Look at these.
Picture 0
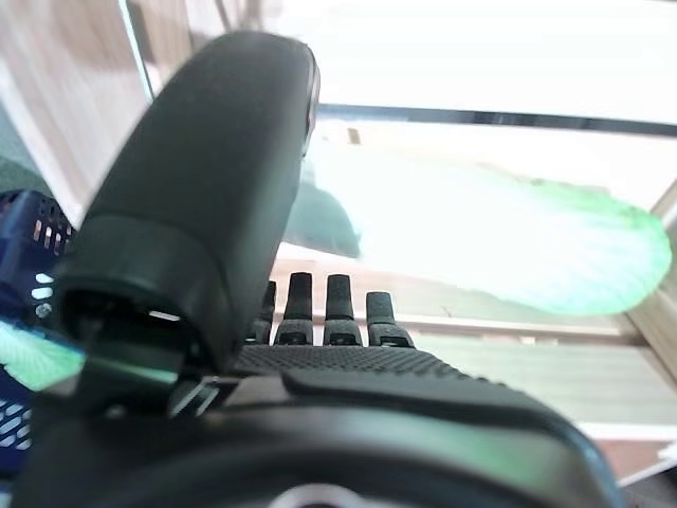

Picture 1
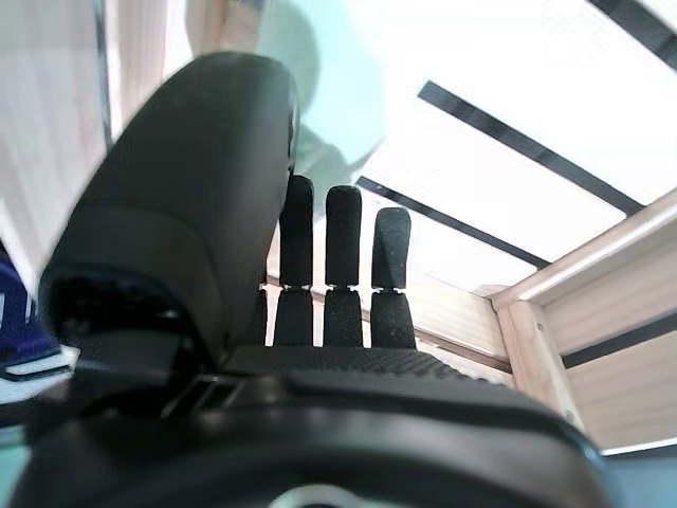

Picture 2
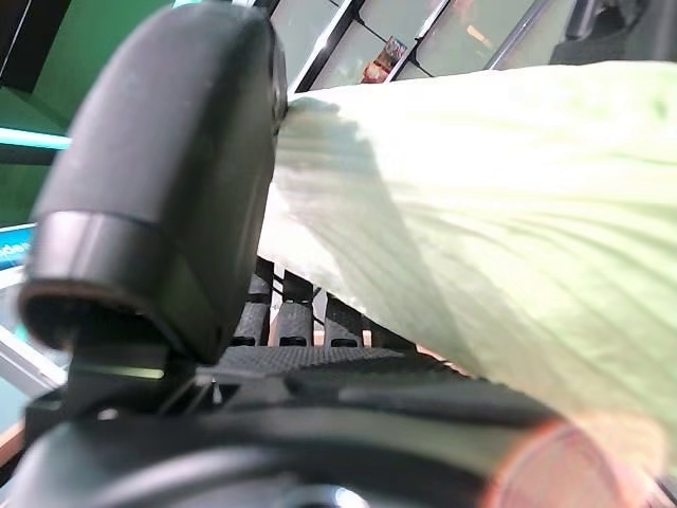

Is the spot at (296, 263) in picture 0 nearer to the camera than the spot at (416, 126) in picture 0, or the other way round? spot at (416, 126) in picture 0
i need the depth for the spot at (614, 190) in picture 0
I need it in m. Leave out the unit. 0.236
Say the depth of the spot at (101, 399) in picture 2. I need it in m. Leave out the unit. 0.045
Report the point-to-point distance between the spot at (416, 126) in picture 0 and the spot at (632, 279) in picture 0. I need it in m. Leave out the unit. 0.174
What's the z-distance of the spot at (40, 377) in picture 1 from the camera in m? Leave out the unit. 0.513
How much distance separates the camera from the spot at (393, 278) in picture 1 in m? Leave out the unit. 0.132
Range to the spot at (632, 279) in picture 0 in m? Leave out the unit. 0.206
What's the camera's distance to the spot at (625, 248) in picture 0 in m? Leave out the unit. 0.201
